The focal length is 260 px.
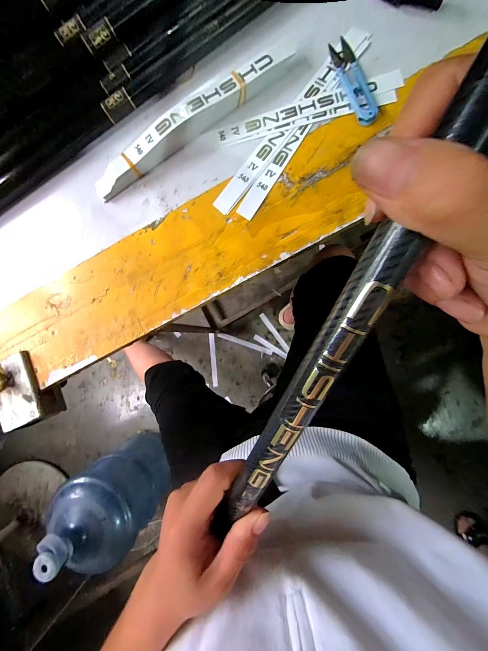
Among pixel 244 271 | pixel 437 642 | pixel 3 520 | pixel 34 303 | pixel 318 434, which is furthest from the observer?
pixel 3 520

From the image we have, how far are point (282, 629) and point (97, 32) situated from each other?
55.5 centimetres

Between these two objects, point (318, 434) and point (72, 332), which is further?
point (318, 434)

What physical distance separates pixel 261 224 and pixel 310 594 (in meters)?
0.32

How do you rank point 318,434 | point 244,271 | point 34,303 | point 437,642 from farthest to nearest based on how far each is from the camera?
point 318,434, point 34,303, point 244,271, point 437,642

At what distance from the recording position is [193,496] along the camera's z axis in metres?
0.18

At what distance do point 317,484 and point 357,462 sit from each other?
86 millimetres

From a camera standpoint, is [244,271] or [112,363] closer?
[244,271]

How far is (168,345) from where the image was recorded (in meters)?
1.03

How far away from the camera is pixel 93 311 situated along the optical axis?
300 mm

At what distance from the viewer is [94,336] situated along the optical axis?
0.30 metres

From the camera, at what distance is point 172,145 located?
28.5 centimetres

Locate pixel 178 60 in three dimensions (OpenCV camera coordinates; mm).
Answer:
(-74, -299, 290)

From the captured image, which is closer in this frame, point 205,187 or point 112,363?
point 205,187

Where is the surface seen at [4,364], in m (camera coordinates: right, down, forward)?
(-0.284, 0.046, 0.305)

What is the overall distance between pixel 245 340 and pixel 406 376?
23.21 inches

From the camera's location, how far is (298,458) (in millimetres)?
333

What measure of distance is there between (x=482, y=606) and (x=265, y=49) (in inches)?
19.48

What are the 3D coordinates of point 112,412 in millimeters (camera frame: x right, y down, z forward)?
(-552, 366, 1083)

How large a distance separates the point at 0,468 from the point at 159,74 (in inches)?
60.90

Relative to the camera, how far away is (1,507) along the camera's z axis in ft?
3.36

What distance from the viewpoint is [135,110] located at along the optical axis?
30.0cm

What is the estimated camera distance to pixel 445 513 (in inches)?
33.88
